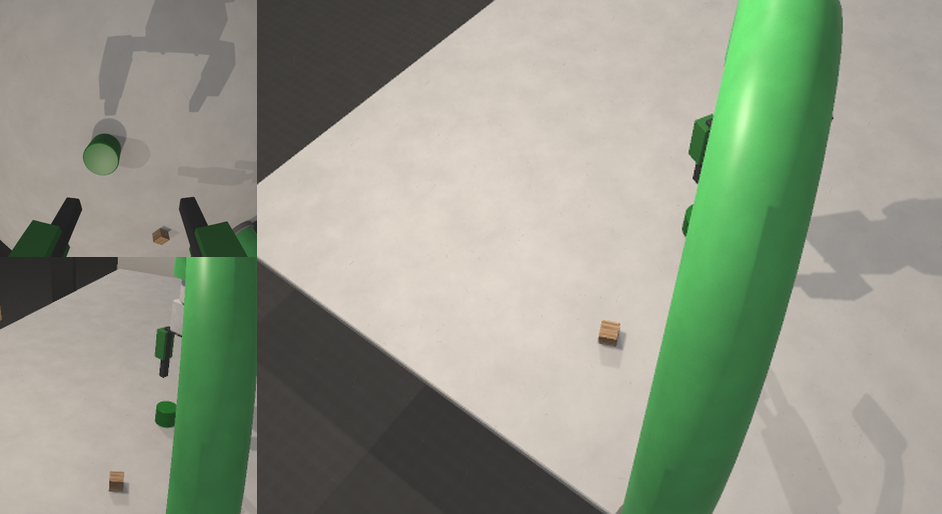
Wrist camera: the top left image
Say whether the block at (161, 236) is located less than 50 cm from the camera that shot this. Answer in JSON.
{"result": true}
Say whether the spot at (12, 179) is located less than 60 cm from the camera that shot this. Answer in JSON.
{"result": true}
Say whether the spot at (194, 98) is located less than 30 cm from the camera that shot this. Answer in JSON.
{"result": true}
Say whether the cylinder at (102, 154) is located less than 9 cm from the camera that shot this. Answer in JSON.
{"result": false}
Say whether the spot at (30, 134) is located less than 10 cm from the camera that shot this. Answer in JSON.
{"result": false}
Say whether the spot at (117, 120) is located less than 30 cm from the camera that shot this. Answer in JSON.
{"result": true}
